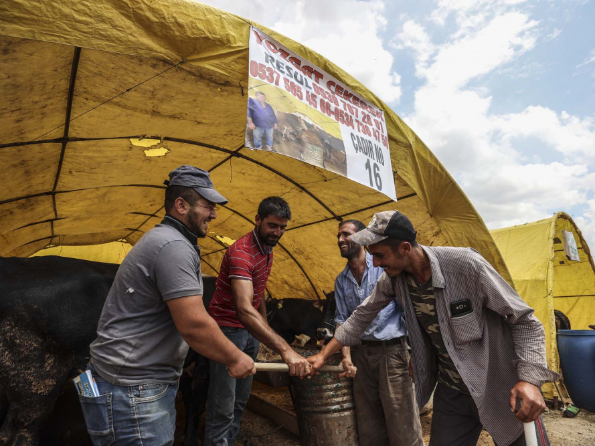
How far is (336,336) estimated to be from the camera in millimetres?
2728

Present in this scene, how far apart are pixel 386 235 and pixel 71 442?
12.0ft

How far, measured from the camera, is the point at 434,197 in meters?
4.26

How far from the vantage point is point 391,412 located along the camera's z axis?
2872mm

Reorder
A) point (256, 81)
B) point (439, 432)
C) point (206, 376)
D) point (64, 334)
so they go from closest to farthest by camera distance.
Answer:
point (439, 432), point (256, 81), point (64, 334), point (206, 376)

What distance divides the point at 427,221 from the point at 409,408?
87.8 inches

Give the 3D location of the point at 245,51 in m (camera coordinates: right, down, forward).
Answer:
(-0.37, -1.21, 2.65)

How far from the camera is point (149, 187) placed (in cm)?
494

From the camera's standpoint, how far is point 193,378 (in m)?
3.85

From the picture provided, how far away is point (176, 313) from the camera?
172cm

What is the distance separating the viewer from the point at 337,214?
15.9 feet

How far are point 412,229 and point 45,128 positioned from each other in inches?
112

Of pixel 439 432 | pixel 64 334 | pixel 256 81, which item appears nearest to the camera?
pixel 439 432

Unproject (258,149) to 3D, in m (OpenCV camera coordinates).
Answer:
(-0.26, -0.50, 2.52)

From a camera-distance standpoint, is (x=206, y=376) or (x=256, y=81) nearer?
(x=256, y=81)

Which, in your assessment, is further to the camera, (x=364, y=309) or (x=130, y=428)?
(x=364, y=309)

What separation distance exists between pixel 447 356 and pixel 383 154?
6.72 ft

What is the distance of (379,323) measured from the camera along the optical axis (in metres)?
3.02

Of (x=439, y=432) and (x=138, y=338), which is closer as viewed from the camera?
(x=138, y=338)

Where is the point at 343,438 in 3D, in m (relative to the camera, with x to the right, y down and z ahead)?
(0.40, 1.87, 3.21)

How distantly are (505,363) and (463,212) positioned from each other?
2598 mm

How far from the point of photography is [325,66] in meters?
3.22

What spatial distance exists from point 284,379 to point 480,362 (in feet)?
8.64
